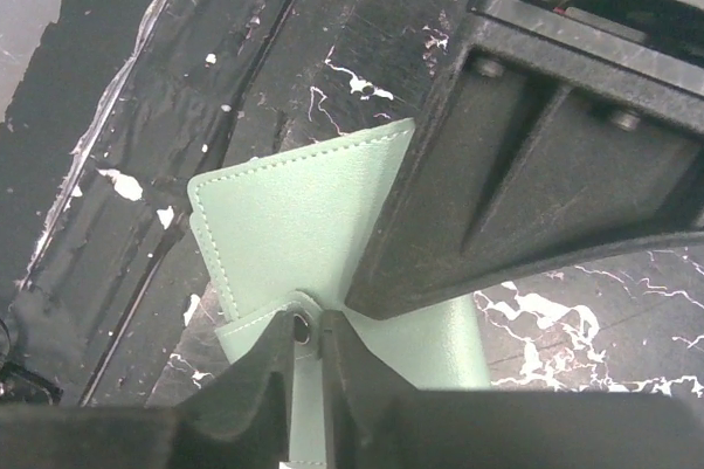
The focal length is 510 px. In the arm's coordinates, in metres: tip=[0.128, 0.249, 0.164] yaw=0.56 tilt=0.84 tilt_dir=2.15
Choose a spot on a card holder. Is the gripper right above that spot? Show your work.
Card holder: at (292, 221)
Going straight down, the gripper lands at: (313, 280)
Error right in the picture ≈ -0.004 m
Error up in the picture ≈ 0.029 m
Picture right, in the arm's axes = (cos(yaw), sin(yaw)) = (cos(0.56), sin(0.56)) = (0.847, 0.531)
Picture up, in the arm's axes = (-sin(yaw), cos(yaw)) = (-0.531, 0.847)
Move = error right × picture right + error up × picture up = -0.004 × (0.847, 0.531) + 0.029 × (-0.531, 0.847) = (-0.019, 0.022) m
Target = tip + move = (0.128, 0.249) + (-0.019, 0.022) = (0.109, 0.271) m
Distance to move = √((-0.019)² + 0.022²) = 0.029 m
Lined up (within 0.02 m)? 0.029 ≥ 0.02, so no
